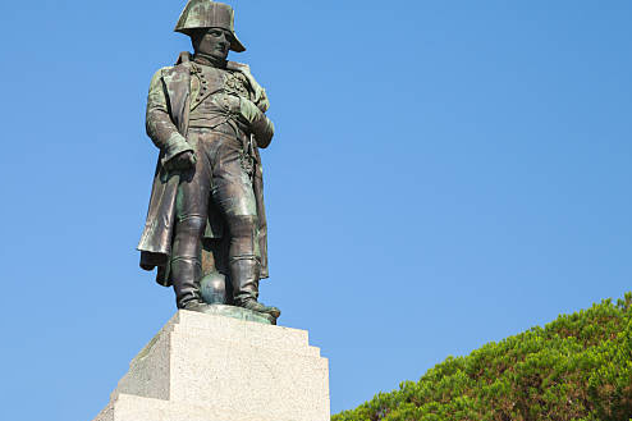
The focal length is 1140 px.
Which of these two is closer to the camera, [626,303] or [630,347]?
[630,347]

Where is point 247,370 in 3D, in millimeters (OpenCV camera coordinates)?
(-650, 1518, 10860)

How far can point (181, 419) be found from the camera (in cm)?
1001

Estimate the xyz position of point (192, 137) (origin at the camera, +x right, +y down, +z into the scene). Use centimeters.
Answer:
(-131, -77, 1207)

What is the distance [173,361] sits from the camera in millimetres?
10509

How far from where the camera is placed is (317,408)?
1105 centimetres

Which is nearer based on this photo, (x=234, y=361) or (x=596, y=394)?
(x=234, y=361)

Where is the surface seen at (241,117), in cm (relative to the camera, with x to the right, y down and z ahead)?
(-81, -101, 1237)

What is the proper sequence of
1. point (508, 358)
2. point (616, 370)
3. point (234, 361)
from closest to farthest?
point (234, 361)
point (616, 370)
point (508, 358)

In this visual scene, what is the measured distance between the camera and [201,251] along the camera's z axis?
11.9 m

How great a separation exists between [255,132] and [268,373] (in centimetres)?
290

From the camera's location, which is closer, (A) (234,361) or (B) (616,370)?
(A) (234,361)

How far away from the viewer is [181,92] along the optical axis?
1215cm

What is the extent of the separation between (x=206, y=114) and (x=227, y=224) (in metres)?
1.21

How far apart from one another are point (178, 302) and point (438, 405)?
11051 millimetres

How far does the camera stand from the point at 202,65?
1261 centimetres

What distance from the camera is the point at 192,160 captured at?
38.6 ft

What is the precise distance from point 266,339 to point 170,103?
2791mm

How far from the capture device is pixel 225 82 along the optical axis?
12.5m

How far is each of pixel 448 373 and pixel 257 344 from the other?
12.8m

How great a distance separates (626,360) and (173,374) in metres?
9.60

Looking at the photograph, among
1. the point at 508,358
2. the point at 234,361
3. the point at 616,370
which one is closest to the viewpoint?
the point at 234,361

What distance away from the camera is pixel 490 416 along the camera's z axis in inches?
807
